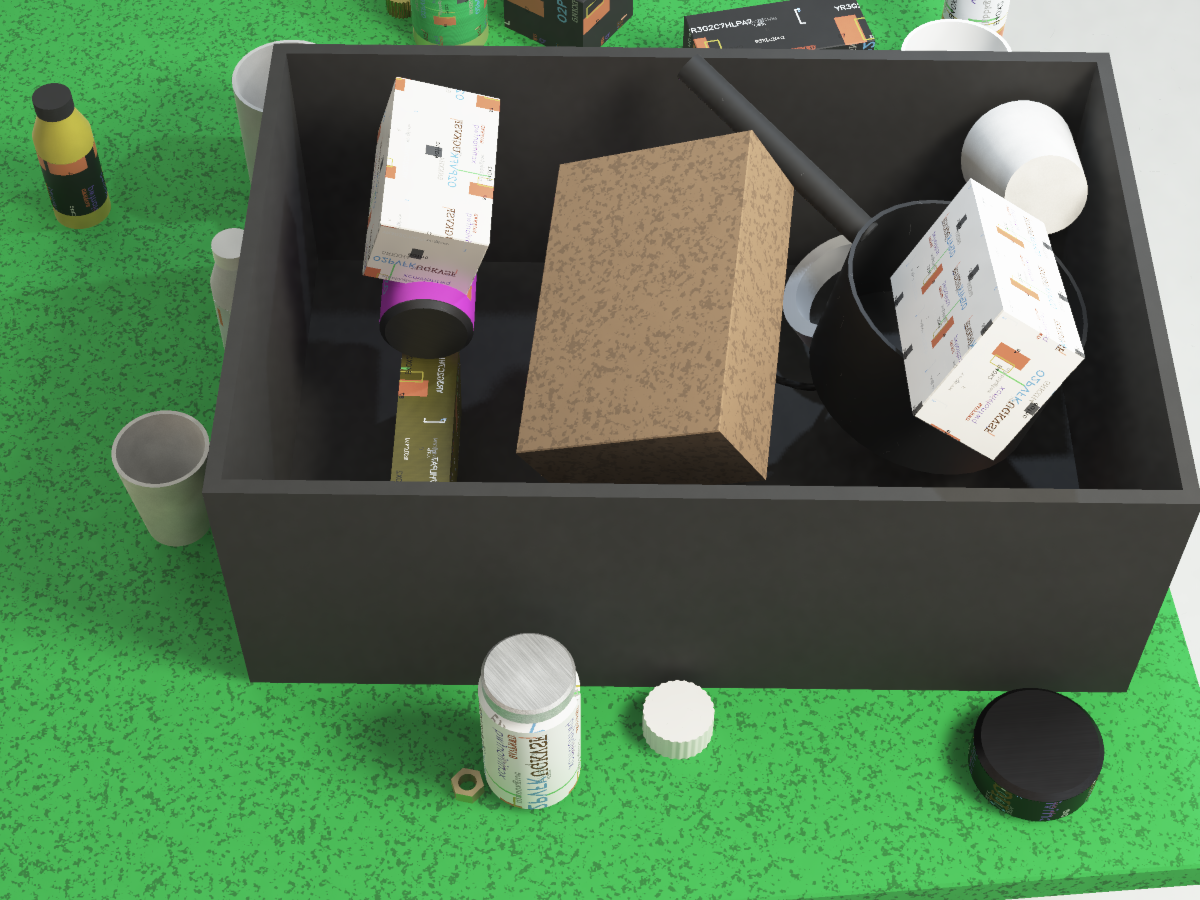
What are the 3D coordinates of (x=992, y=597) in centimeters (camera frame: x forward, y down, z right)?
(130.9, 9.4, 25.1)

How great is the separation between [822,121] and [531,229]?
24.8cm

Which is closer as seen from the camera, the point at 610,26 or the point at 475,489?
the point at 475,489

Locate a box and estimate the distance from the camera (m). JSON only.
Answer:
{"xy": [432, 185], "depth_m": 1.385}

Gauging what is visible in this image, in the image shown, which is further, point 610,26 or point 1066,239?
point 610,26

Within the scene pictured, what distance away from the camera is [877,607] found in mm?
1320

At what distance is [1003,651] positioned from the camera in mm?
1361

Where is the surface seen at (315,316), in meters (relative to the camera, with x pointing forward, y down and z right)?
(1.601, -0.104, -0.222)

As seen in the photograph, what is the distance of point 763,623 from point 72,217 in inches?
27.03

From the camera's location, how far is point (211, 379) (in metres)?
1.566

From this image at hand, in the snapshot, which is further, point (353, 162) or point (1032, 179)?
point (353, 162)

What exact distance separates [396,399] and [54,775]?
38.0 centimetres

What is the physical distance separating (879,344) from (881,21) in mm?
576

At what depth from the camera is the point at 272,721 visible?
1.385 meters

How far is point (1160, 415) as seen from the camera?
1.285 meters

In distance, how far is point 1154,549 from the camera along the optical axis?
126.5 cm

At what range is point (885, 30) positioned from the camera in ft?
5.943

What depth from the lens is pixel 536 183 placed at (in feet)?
5.139

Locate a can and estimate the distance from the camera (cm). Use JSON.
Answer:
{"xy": [1035, 754], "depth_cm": 133.2}
